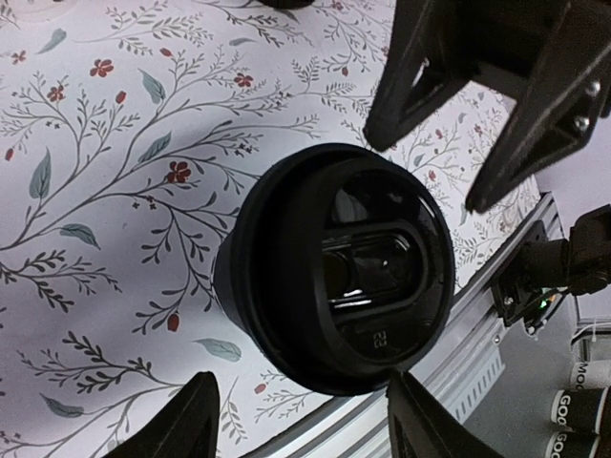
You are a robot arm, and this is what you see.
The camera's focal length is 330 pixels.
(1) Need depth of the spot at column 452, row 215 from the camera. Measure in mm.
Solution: about 308 millimeters
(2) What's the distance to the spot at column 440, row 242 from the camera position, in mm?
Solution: about 114 millimeters
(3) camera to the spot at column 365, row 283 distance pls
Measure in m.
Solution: about 0.100 meters
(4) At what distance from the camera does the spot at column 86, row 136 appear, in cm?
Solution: about 16.6 centimeters
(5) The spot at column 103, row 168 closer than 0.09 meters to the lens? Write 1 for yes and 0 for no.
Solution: 0
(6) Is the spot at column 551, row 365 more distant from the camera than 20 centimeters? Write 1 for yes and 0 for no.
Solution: 1
